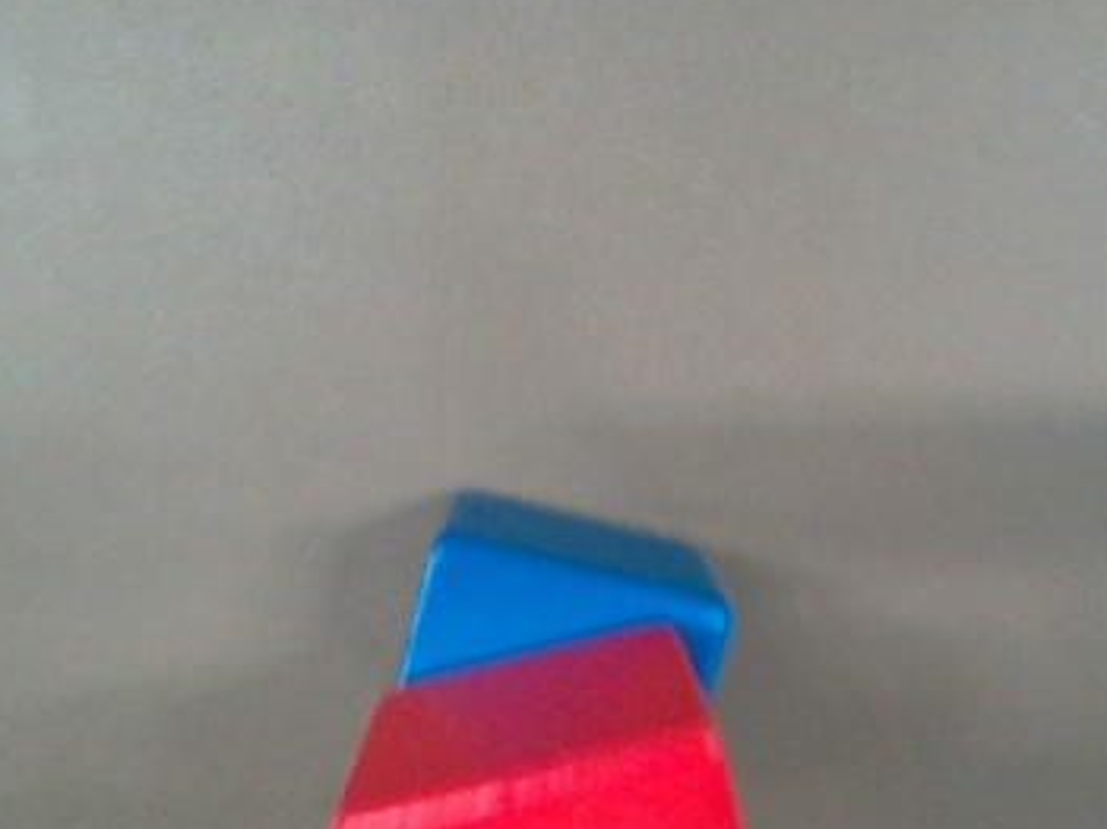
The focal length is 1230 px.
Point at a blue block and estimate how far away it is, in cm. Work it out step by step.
Position in the image: (520, 577)
Opposite edges: (421, 582), (723, 652)
Span in pixels = √((723 − 421)² + (652 − 582)²) = 310 px
True span ≈ 4.9 cm
Depth = focal length × true span / span in pixels = 1230 × 4.9 / 310 = 19.4 cm
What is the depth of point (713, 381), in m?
0.233
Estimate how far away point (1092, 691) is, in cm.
24.8
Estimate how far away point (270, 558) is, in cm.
23.5
